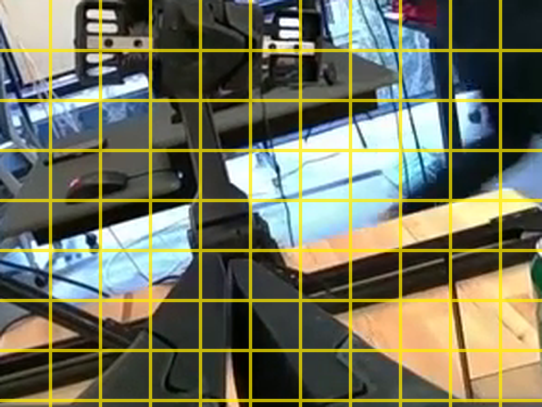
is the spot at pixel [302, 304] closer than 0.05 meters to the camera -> No
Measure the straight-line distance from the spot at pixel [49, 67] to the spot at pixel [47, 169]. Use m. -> 2.10 meters
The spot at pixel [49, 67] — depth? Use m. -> 3.18 meters
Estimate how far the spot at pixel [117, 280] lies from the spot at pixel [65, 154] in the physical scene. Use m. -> 1.44 meters
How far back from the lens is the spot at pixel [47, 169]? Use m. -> 1.33 meters
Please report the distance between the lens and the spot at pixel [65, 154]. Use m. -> 1.40 meters
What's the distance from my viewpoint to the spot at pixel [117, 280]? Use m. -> 2.74 meters
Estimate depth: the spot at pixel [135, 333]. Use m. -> 0.71 meters
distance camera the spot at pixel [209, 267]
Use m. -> 0.10 meters
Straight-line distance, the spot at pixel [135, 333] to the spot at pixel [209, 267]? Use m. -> 0.65 meters
